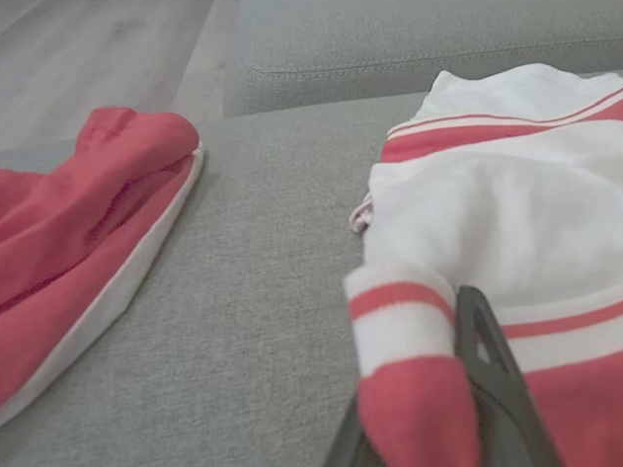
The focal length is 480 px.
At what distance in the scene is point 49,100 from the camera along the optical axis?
1.43m

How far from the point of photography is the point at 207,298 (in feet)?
0.66

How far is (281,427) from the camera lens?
5.95 inches

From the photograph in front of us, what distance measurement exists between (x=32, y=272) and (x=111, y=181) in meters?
0.05

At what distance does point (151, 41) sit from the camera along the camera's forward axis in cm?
169.7

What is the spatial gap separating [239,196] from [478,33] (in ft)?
1.19

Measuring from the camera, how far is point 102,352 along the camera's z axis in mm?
191

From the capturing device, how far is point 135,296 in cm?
21.1

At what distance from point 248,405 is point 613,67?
0.52 m

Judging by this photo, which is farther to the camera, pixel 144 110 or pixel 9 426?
pixel 144 110

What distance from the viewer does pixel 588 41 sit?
470mm

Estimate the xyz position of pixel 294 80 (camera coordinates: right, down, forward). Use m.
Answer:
(-0.014, -0.149, 0.497)

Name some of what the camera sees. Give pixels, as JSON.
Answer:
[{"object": "striped sleeve cuff", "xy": [400, 317]}]

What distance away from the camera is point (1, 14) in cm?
221.9

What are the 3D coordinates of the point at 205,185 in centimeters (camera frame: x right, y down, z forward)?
(-5.2, -2.5, 27.1)

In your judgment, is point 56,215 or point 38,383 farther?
point 56,215

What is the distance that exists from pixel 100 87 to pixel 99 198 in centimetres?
136.9

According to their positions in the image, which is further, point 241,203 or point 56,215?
point 241,203
